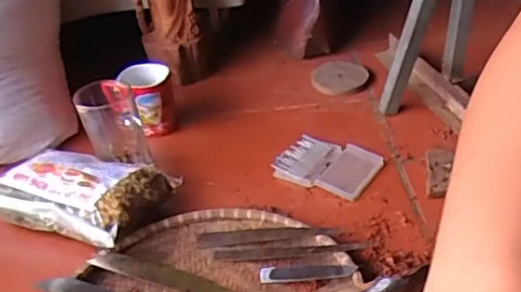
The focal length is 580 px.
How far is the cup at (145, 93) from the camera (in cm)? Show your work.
Edges: (137, 63), (173, 131)
Physical size ~ 12.0 cm
Size in the image = sqrt((173 - 137)**2 + (131 - 63)**2) = 77 px
Distance = focal length * physical size / size in the image = 580 * 12.0 / 77 = 90.4 cm
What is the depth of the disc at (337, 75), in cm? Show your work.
Edges: (311, 77), (370, 77)
Physical size ~ 10.4 cm
Size in the image = 370 - 311 = 59 px
Distance = focal length * physical size / size in the image = 580 * 10.4 / 59 = 102.2 cm
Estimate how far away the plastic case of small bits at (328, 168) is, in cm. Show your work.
Edges: (282, 151), (373, 179)
Physical size ~ 13.5 cm
Size in the image = sqrt((373 - 282)**2 + (179 - 151)**2) = 95 px
Distance = focal length * physical size / size in the image = 580 * 13.5 / 95 = 82.4 cm
